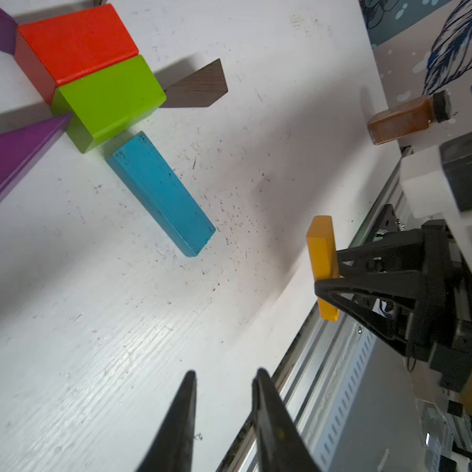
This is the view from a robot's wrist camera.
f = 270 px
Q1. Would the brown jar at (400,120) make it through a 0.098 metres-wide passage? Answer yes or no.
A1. Yes

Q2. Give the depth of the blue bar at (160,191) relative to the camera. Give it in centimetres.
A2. 19 centimetres

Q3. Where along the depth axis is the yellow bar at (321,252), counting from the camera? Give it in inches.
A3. 8 inches

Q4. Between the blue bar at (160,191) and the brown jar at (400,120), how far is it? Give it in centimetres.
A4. 43 centimetres

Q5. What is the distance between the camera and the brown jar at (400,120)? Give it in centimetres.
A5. 43 centimetres

